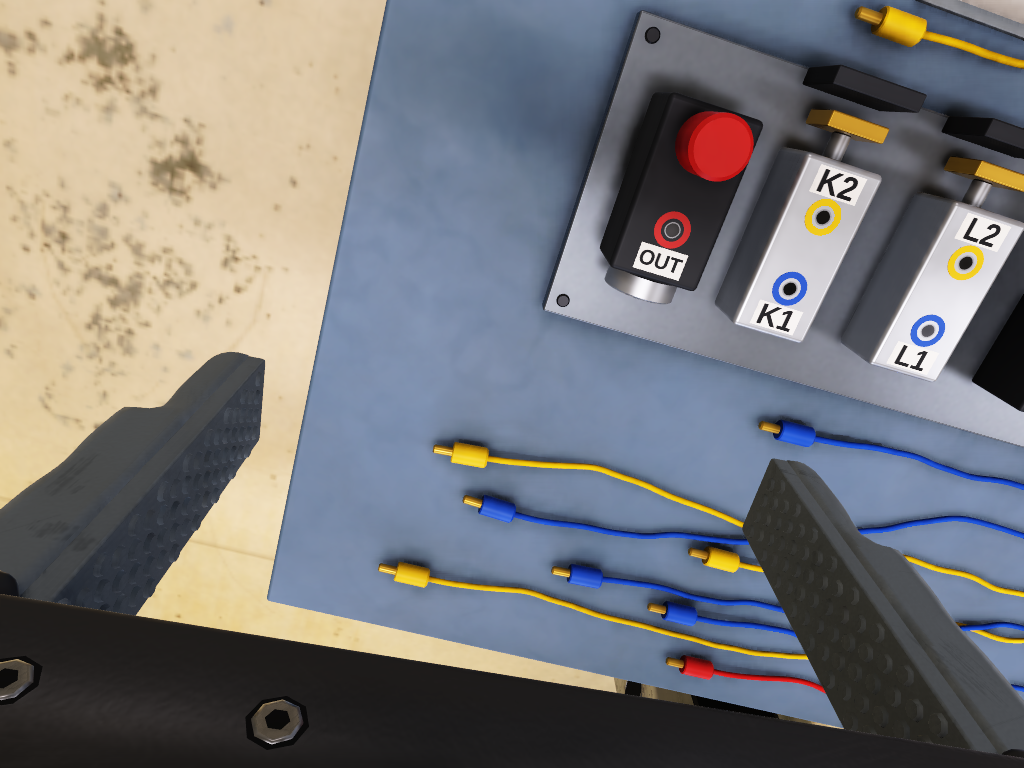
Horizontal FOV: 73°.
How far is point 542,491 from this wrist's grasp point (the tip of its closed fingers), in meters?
0.337

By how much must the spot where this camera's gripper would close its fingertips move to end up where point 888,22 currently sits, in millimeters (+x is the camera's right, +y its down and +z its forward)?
(196, -203, 207)

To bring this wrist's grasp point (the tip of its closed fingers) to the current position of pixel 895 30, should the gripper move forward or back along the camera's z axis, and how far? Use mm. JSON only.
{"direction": "forward", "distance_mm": 209}

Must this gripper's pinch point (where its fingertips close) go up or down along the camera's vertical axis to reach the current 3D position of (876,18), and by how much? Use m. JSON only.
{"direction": "up", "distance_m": 0.207}

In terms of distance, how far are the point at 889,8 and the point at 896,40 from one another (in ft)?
0.056

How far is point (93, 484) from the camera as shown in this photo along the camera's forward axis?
94 mm

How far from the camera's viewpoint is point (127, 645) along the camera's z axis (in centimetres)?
5.8

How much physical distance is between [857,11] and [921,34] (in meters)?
0.035

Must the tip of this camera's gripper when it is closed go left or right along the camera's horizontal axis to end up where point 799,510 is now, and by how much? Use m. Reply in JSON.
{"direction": "right", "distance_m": 0.056}

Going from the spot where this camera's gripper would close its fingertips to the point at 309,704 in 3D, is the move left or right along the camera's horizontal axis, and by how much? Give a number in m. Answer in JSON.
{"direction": "left", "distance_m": 0.018}

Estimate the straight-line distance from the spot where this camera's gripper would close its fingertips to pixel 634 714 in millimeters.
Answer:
91

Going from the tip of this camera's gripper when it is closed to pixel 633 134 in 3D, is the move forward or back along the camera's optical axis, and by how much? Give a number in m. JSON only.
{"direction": "forward", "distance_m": 0.229}

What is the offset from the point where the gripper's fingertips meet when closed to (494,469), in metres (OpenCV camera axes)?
(-0.013, 0.045, 0.324)

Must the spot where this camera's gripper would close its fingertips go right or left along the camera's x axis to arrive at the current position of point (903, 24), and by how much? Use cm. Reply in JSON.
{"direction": "right", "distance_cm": 20.4}

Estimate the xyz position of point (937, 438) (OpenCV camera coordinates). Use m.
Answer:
(0.291, 0.037, 0.470)

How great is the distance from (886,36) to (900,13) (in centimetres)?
1.2

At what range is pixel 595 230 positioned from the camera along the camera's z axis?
401mm

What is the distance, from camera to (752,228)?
389mm

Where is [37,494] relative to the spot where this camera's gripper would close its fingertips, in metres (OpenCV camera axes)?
(-0.063, 0.000, -0.062)

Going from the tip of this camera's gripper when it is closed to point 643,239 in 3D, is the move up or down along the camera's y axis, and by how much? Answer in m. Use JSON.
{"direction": "up", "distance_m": 0.089}
